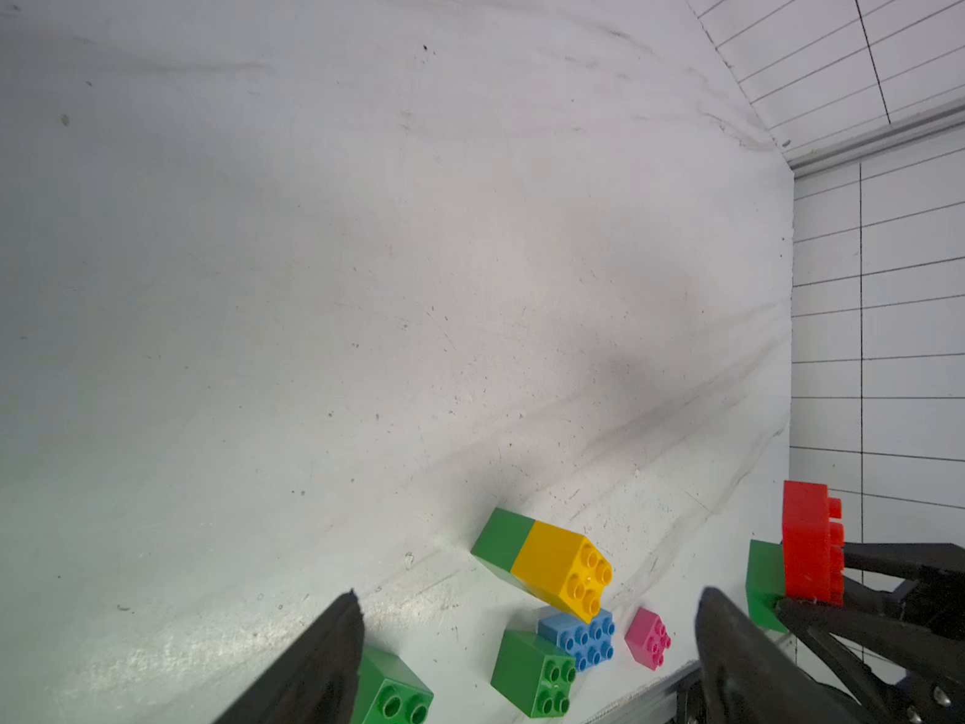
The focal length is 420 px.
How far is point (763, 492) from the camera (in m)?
0.609
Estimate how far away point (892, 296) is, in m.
0.639
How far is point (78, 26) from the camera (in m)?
0.152
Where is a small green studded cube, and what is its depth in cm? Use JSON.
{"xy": [535, 669], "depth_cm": 25.2}
